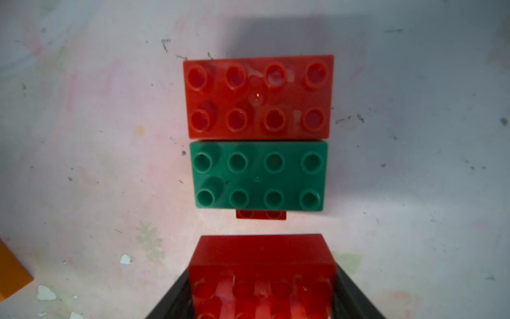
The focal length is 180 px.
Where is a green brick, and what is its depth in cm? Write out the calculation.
Location: (247, 175)
Opposite edges: (193, 176), (324, 176)
Apparent span = 324 - 193 = 131 px
True span: about 6.0 cm
Depth = focal length * true span / apparent span = 180 * 6.0 / 131 = 8.2 cm
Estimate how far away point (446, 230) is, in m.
0.123
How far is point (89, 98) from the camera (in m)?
0.123
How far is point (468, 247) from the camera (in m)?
0.125
